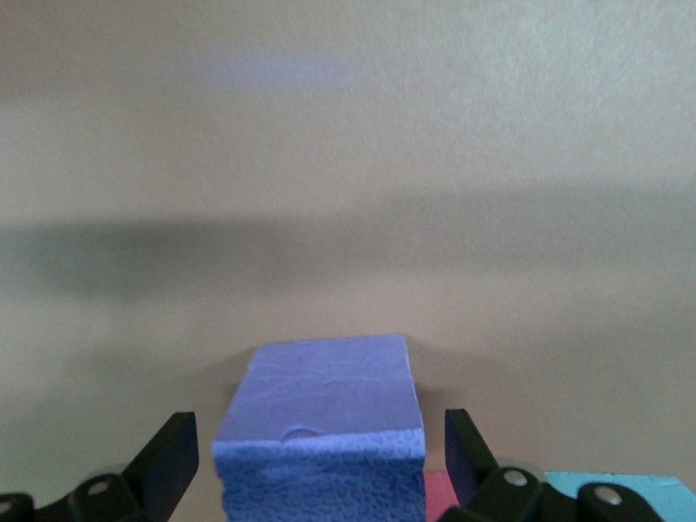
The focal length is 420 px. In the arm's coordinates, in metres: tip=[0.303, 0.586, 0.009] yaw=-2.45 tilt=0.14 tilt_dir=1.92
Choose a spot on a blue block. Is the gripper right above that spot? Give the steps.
Blue block: pixel (320, 440)
Where the gripper would land: (322, 415)
Offset right in the picture ≈ 0.004 m
Offset up in the picture ≈ 0.025 m (measured parallel to the ground, though from here the point appears below the landing spot)
Picture right, in the arm's axes = (cos(yaw), sin(yaw)) = (cos(-2.45), sin(-2.45)) = (-0.770, -0.638)
Picture up, in the arm's axes = (-sin(yaw), cos(yaw)) = (0.638, -0.770)
Move = offset right × picture right + offset up × picture up = 0.004 × (-0.770, -0.638) + 0.025 × (0.638, -0.770) = (0.013, -0.022) m
Target = tip + move = (0.303, 0.586) + (0.013, -0.022) = (0.316, 0.564) m
Distance to move = √(0.013² + (-0.022)²) = 0.026 m
Lined up (within 0.02 m)? 0.026 ≥ 0.02, so no
